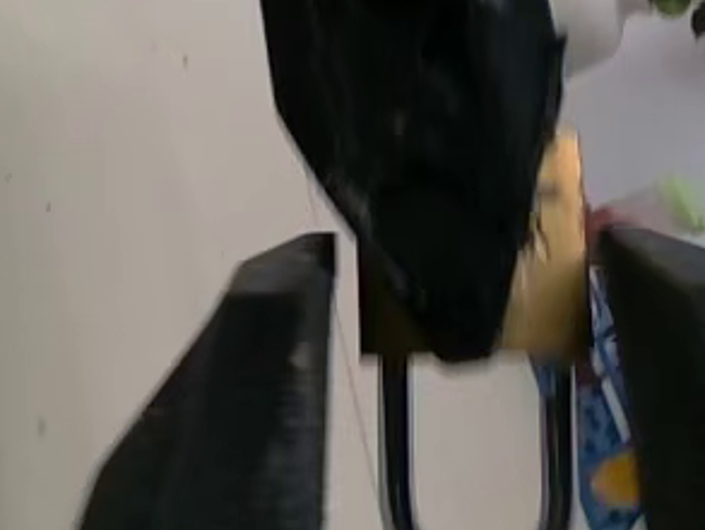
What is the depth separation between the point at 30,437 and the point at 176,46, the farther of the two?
about 11.7 cm
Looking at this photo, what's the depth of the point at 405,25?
about 8.6 cm
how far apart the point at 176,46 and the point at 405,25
about 25.8 cm
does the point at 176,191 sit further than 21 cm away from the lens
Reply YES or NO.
YES
